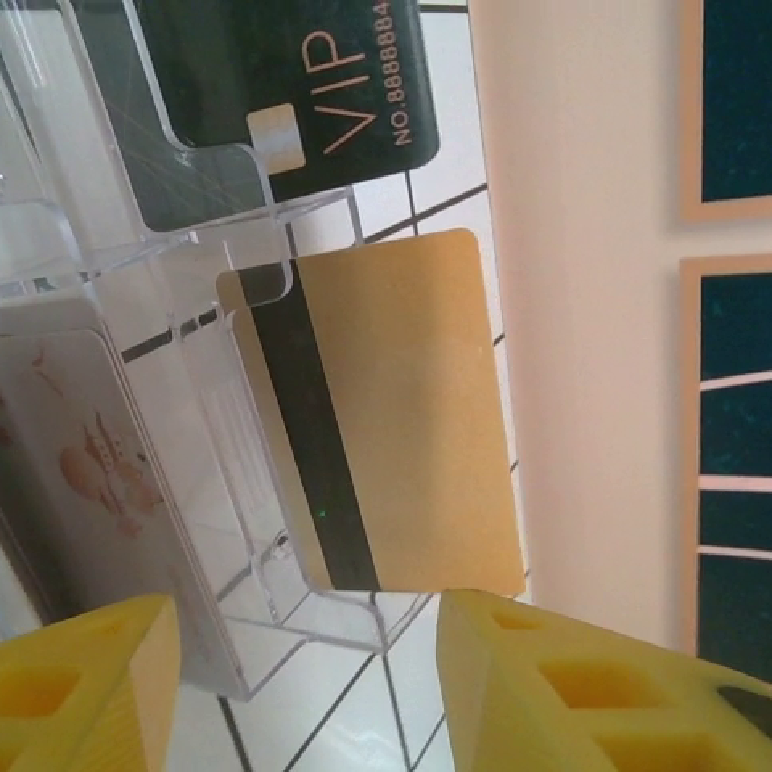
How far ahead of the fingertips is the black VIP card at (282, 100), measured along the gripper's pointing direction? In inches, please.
Approx. 2.0 inches.
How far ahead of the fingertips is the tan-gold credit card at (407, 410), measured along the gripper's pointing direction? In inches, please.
Approx. 2.0 inches.
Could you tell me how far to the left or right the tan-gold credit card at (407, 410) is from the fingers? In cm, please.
Right by 2.2 centimeters.
